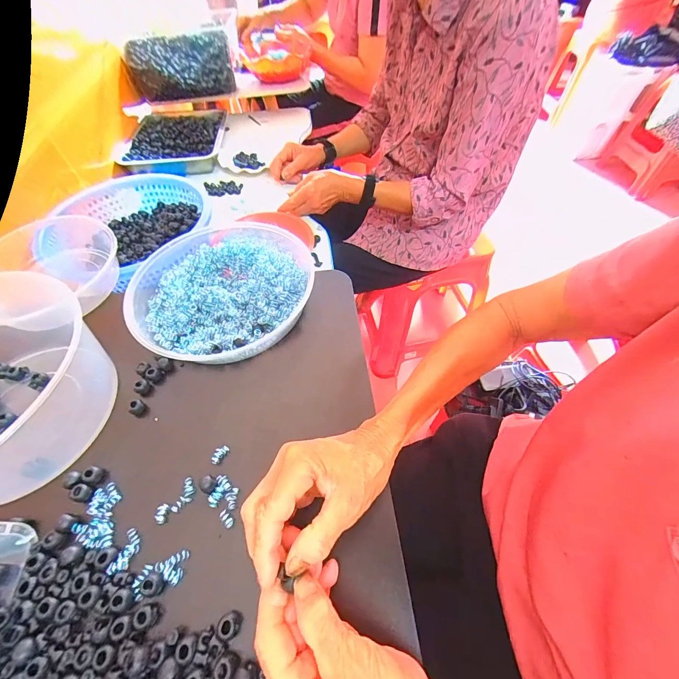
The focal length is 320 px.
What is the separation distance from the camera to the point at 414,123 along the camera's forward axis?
0.614m

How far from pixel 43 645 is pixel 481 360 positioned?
430 mm

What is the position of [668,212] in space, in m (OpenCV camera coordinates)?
(2.065, -0.795, 1.995)

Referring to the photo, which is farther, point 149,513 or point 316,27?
point 316,27

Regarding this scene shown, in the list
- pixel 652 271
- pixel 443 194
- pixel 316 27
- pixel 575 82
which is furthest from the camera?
pixel 575 82

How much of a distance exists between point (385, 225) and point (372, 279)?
5.22 inches

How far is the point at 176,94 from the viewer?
3.046ft

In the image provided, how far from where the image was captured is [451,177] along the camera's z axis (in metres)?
0.610

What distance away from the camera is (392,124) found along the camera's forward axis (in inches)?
28.24

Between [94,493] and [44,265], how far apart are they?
0.380 m

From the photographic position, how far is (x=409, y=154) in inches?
26.84

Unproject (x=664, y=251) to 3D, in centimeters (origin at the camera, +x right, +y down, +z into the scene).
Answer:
(21.9, -5.9, 21.4)

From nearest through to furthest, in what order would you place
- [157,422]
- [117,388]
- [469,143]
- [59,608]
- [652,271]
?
[652,271] → [59,608] → [157,422] → [117,388] → [469,143]

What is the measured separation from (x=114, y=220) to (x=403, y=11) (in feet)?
2.259

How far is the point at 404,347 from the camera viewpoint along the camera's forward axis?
108.7 cm

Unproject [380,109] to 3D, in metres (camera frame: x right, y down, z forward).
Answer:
(0.106, -0.590, 0.815)

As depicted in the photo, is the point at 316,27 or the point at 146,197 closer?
the point at 146,197

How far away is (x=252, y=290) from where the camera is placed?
16.15 inches

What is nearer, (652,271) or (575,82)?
(652,271)

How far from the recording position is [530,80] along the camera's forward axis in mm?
523

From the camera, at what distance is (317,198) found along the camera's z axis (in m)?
0.647

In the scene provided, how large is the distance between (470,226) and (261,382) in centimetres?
61.5

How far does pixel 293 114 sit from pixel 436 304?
921 mm
